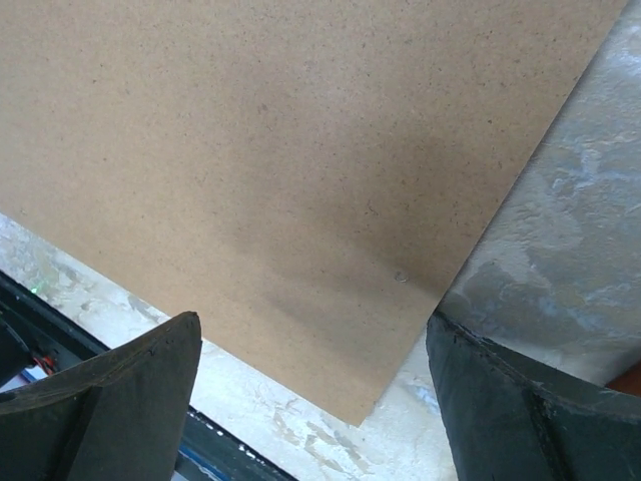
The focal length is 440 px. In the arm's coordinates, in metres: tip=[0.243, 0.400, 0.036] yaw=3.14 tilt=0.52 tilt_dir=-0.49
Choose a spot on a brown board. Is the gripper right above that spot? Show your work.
Brown board: pixel (263, 150)
Where the gripper would land: (337, 289)
Offset right in the picture: about -0.026 m
Offset up in the picture: about 0.051 m
Picture right, in the arm's axes = (cos(yaw), sin(yaw)) = (cos(3.14), sin(3.14)) = (-1.000, 0.002)
Picture up, in the arm's axes = (-sin(yaw), cos(yaw)) = (-0.002, -1.000)
Move = offset right * picture right + offset up * picture up = -0.026 * (-1.000, 0.002) + 0.051 * (-0.002, -1.000) = (0.026, -0.051) m
Target = tip + move = (0.243, 0.400) + (0.026, -0.051) = (0.269, 0.349) m
Distance to move = sqrt(0.026^2 + (-0.051)^2) = 0.057 m
Lined up (within 0.02 m)? 0.057 >= 0.02, so no
